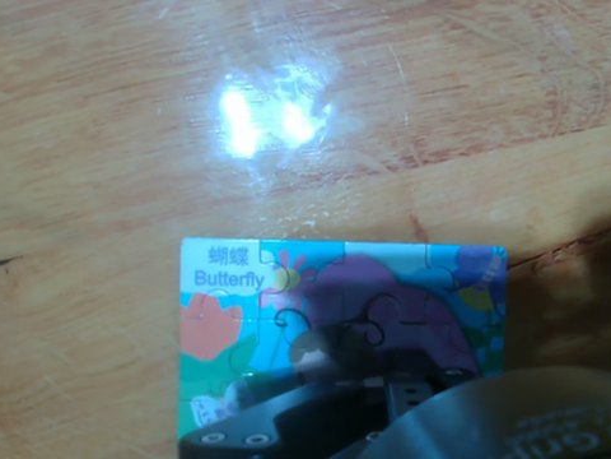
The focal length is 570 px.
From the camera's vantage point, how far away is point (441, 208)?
0.216 metres

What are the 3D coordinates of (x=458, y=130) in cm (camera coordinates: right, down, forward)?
(5.7, -3.7, 21.4)

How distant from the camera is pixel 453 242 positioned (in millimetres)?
216

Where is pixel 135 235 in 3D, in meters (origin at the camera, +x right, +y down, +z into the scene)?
(-0.063, 0.002, 0.214)

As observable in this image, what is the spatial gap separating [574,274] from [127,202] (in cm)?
17.0

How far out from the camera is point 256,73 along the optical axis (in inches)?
8.34

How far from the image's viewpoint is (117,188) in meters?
0.213

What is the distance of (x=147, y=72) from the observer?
0.693 ft

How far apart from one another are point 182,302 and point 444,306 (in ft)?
0.322

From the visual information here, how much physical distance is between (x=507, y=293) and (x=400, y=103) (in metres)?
0.082

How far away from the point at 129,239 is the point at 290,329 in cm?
6.9

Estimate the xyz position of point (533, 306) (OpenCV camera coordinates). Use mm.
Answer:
(87, 29, 218)

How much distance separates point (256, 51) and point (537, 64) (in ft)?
0.340

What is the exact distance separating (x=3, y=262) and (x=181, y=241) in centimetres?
6.6

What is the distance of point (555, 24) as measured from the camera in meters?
0.212

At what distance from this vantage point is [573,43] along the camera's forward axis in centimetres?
21.3

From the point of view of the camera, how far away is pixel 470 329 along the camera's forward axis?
0.216 m

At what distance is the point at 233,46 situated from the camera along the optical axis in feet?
0.693
